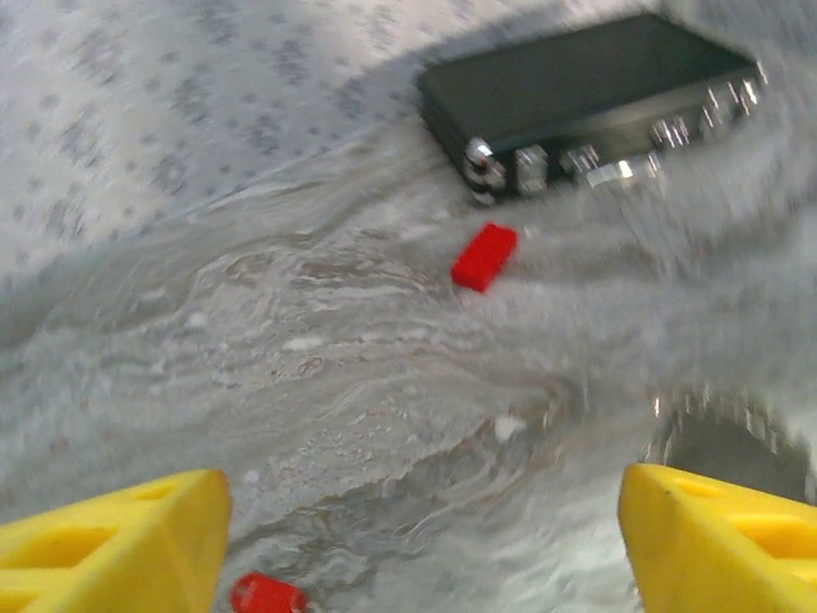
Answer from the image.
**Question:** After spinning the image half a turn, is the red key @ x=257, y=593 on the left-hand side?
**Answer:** no

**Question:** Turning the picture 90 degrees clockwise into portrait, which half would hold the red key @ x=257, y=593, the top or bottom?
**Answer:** top

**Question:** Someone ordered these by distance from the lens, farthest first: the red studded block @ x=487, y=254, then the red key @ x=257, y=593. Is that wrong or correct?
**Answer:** correct

